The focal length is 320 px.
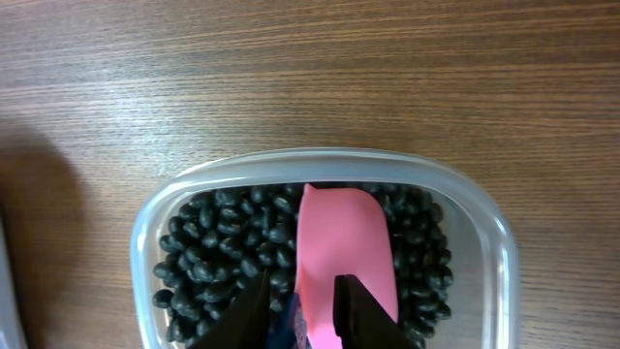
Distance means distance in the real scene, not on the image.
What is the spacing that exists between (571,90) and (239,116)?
0.185 meters

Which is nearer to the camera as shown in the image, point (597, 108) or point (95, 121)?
point (597, 108)

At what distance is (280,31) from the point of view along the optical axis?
188 millimetres

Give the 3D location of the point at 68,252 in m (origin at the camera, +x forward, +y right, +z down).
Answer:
(0.240, -0.184, 0.061)

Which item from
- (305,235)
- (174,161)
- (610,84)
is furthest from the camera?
(174,161)

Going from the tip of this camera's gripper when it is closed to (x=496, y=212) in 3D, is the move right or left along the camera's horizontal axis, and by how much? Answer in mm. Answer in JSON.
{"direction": "right", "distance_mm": 69}

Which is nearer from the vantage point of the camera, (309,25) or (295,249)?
(295,249)

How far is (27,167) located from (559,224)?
36.0 centimetres

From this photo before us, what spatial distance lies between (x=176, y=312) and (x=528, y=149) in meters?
0.200

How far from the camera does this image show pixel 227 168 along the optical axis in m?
0.128

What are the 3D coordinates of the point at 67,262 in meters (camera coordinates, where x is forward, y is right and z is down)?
(0.241, -0.186, 0.069)

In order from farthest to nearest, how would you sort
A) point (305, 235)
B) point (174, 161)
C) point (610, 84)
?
point (174, 161), point (610, 84), point (305, 235)

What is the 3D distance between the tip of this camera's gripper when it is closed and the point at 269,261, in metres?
0.047

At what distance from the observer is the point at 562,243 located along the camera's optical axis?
17.4 centimetres

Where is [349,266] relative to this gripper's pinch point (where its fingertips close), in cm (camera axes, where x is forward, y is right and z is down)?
(2.4, 1.6, 0.0)

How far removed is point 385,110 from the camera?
0.599 feet

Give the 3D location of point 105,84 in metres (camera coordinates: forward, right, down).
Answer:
(0.215, -0.140, -0.062)

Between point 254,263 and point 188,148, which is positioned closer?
point 254,263

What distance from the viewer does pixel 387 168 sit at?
11.7 centimetres

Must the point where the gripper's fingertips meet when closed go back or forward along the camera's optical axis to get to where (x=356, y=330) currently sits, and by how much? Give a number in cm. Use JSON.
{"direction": "back", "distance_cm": 2.1}

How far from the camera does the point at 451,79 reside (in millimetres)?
174

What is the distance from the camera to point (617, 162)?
0.537ft

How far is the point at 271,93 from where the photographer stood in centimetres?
19.4

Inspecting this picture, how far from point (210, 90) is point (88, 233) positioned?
0.145 m

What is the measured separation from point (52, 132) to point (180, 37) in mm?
123

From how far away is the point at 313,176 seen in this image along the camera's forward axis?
0.123 metres

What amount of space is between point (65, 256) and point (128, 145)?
0.351 ft
